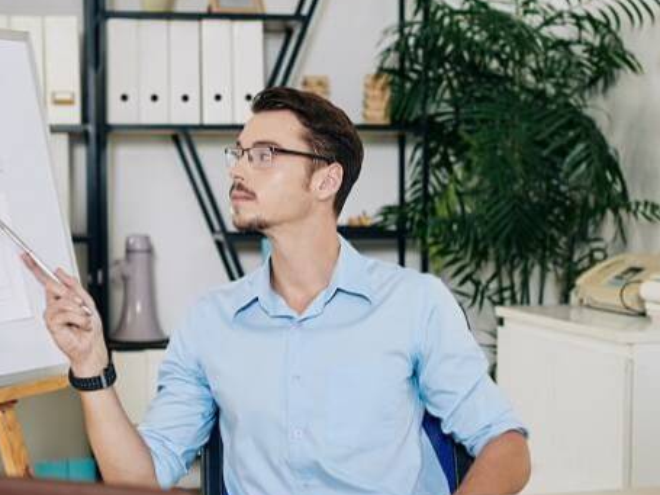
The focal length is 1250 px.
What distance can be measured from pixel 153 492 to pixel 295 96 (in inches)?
52.4

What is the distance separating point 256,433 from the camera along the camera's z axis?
1.96 meters

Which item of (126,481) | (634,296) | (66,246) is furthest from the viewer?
(634,296)

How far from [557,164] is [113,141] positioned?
58.5 inches

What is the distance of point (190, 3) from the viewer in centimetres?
428

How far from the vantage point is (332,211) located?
84.4 inches

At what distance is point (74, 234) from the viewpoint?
4024 mm

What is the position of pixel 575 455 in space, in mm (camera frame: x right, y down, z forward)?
(625, 529, 3159)

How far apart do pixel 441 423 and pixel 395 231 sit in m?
2.10

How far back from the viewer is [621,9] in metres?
3.98

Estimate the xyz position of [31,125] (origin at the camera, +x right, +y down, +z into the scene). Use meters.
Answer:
(-0.52, -0.21, 2.21)

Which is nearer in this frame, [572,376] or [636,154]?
[572,376]

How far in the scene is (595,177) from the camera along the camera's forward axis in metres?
3.58

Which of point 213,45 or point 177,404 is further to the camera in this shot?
point 213,45

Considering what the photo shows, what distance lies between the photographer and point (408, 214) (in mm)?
3955

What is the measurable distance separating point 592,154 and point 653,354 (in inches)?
33.6

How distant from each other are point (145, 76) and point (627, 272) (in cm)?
161

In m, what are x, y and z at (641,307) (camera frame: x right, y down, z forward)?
(0.78, 0.15, 3.13)

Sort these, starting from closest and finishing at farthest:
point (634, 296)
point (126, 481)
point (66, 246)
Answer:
point (126, 481), point (66, 246), point (634, 296)

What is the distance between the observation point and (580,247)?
4.08 meters

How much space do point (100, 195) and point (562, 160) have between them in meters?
1.42

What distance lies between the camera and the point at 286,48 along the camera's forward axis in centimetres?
415

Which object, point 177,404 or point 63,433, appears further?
point 63,433
